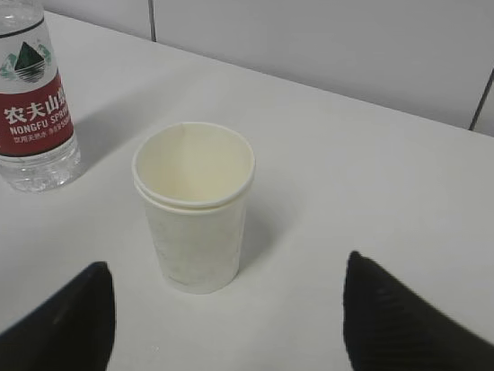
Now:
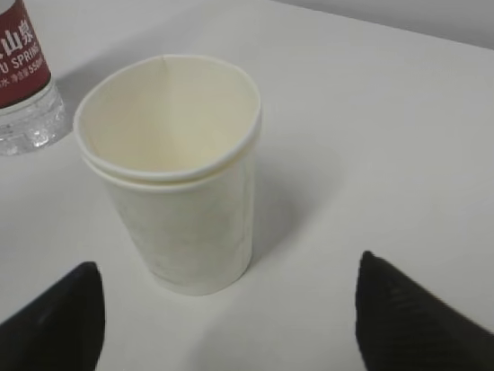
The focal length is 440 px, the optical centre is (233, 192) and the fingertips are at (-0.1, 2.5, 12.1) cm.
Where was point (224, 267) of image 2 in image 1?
[223, 271]
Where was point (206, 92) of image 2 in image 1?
[212, 148]
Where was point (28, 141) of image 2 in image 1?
[52, 180]
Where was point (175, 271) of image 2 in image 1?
[189, 275]
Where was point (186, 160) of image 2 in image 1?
[201, 194]
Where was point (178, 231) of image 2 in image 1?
[198, 242]
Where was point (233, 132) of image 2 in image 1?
[231, 176]
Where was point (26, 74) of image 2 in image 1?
[59, 127]
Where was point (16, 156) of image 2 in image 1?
[41, 192]
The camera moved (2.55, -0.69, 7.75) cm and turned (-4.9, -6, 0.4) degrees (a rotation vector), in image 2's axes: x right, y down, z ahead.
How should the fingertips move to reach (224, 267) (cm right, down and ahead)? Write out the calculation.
Same point in image 1: (223, 271)
Lens distortion: small
Corrected for the turn = (223, 271) rotated by (4.9, 6, -0.4) degrees = (269, 233)
Disparity in x = 269 - 224 = 45 px
Pixels from centre = 269 - 233 = 36 px
Depth = (focal length * move right - pixels from centre * move ahead) / disparity = (440 * 2.55 - 36 * 7.75) / 45 = (1122 - 279) / 45 = 843 / 45 = 18.7 cm
Right of the camera = (x - centre x) * depth / focal length = (224 - 233) * 18.7 / 440 = -0.4 cm
Down from the camera = (y - centre y) * depth / focal length = (267 - 192) * 18.7 / 440 = 3.2 cm
From the fingertips = (right, down, depth) - fingertips = (-0.4, 3.2, 18.7) - (-0.1, 2.5, 12.1) = (-0.3, 0.7, 6.6) cm
Between the fingers? no
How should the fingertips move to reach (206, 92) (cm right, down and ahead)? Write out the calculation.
Same point in image 1: (212, 148)
Lens distortion: small
Corrected for the turn = (212, 148) rotated by (4.9, 6, -0.4) degrees = (258, 109)
Disparity in x = 258 - 206 = 52 px
Pixels from centre = 258 - 233 = 25 px
Depth = (focal length * move right - pixels from centre * move ahead) / disparity = (440 * 2.55 - 25 * 7.75) / 52 = (1122 - 193.75) / 52 = 928.25 / 52 = 17.9 cm
Right of the camera = (x - centre x) * depth / focal length = (206 - 233) * 17.9 / 440 = -1.1 cm
Down from the camera = (y - centre y) * depth / focal length = (92 - 192) * 17.9 / 440 = -4.1 cm
From the fingertips = (right, down, depth) - fingertips = (-1.1, -4.1, 17.9) - (-0.1, 2.5, 12.1) = (-1.0, -6.6, 5.8) cm
Between the fingers? no
